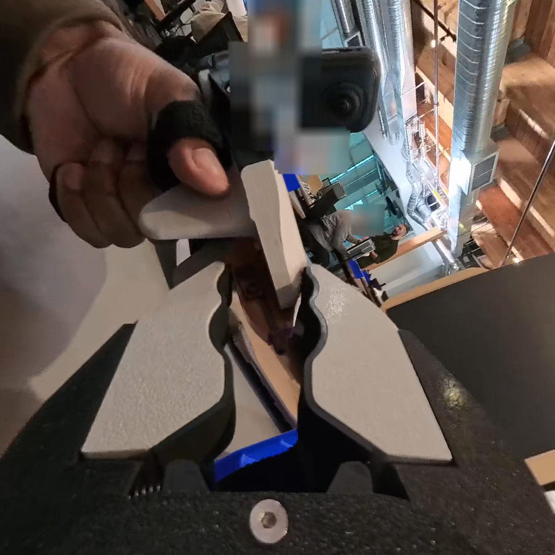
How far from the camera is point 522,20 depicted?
350.6 centimetres

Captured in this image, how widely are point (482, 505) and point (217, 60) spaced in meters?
0.193

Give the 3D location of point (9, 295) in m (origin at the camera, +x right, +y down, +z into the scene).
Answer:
(-0.147, 0.011, 0.178)

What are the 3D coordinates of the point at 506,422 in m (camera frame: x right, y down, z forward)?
(0.352, 0.226, 0.512)

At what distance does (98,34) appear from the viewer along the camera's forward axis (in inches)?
6.93

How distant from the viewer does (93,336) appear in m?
0.215

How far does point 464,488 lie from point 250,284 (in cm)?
9.8

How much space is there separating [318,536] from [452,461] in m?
0.031

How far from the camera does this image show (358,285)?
4.717m

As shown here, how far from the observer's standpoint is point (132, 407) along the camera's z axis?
2.70 inches

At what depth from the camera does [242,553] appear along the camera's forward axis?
0.045m

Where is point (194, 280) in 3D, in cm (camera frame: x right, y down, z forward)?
(-2.9, 0.2, 11.3)

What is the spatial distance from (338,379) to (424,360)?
0.024 meters

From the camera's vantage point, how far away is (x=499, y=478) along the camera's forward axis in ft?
0.195

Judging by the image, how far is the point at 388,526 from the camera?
0.049m

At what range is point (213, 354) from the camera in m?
0.083

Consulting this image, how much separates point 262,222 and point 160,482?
0.086 m

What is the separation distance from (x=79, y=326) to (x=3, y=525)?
0.180 meters
